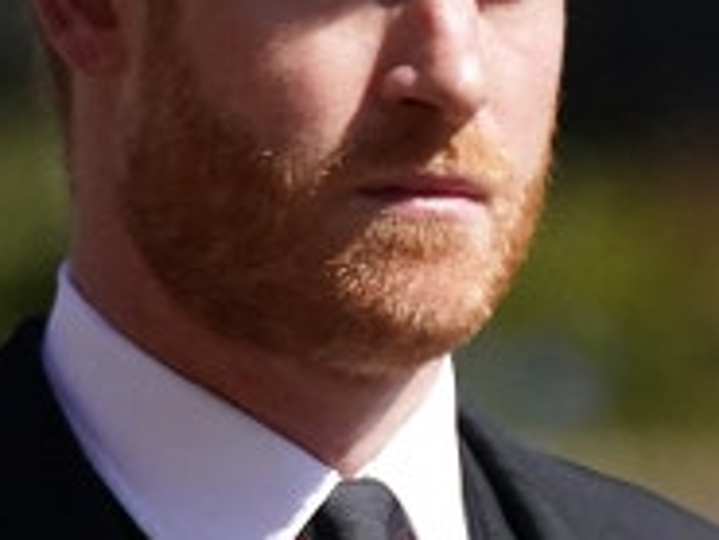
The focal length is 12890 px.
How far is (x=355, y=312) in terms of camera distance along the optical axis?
7707 millimetres

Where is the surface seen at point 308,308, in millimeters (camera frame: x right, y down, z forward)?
(-30, 23, 7746)

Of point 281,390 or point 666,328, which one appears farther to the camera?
point 666,328

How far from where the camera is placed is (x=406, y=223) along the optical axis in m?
7.67

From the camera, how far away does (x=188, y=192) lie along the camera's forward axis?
777 centimetres

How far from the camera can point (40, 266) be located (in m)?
23.9

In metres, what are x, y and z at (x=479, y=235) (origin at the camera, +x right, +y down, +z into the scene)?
(0.07, -0.02, 7.73)

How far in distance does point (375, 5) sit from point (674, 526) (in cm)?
98

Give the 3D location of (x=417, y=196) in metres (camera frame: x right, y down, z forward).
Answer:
(0.03, -0.04, 7.70)

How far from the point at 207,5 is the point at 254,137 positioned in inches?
3.6

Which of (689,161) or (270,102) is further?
(689,161)

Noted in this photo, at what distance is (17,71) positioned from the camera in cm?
3001

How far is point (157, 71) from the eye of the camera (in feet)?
25.7

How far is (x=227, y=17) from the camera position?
7757mm

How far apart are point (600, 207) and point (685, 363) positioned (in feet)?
4.21

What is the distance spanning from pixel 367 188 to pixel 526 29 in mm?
170

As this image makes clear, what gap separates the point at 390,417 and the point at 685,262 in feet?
49.1

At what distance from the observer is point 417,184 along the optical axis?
7.70 m

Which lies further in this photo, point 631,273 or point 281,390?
point 631,273

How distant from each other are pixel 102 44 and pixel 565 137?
20.2m

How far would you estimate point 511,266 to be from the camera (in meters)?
7.78
